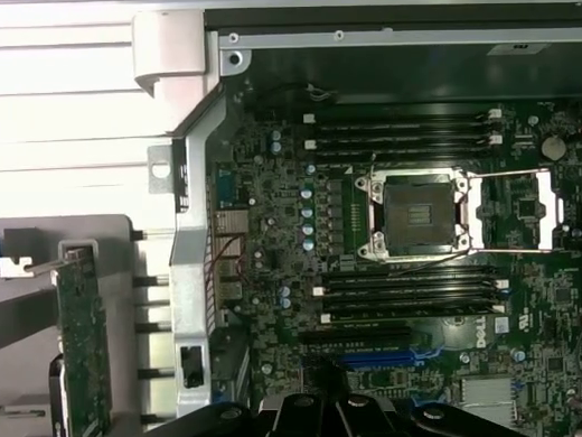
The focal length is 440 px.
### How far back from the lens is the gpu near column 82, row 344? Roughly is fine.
Roughly 31 centimetres

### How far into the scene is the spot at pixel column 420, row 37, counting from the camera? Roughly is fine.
Roughly 21 centimetres

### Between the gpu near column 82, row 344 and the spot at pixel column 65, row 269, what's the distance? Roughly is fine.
Roughly 6 centimetres

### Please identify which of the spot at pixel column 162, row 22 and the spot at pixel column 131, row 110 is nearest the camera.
The spot at pixel column 162, row 22

